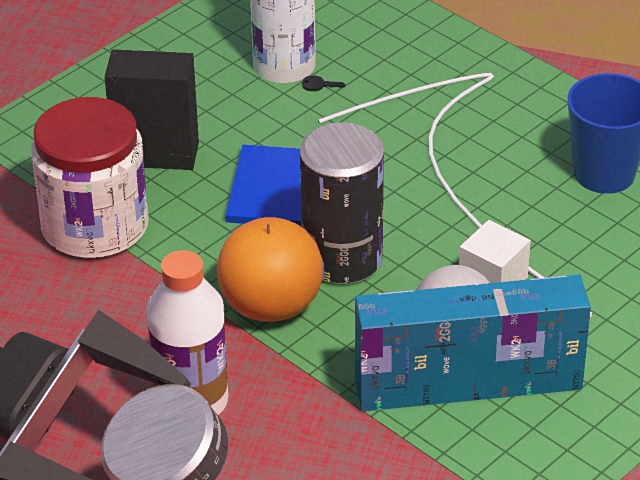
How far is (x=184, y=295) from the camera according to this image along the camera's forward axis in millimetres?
1578

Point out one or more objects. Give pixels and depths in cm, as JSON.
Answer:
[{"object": "box", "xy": [158, 103], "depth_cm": 182.2}]

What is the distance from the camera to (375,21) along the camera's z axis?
202.6 cm

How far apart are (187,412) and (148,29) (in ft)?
2.034

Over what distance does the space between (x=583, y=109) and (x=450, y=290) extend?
292 mm

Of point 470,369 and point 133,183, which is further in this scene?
point 133,183

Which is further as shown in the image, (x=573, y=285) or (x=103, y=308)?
(x=103, y=308)

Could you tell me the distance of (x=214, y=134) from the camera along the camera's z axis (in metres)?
1.905

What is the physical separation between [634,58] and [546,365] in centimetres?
147.7

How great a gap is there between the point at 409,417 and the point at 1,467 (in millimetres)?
319

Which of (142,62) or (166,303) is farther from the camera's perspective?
(142,62)

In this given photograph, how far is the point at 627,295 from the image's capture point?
1.747m

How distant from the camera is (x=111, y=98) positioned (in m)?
1.823

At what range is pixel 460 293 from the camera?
5.319ft

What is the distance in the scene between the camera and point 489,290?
5.326 feet

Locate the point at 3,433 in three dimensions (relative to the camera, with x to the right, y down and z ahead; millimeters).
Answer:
(-227, 139, 1554)

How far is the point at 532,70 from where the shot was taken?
77.50 inches

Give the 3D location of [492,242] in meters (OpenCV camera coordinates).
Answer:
(0.138, 0.002, 1.736)
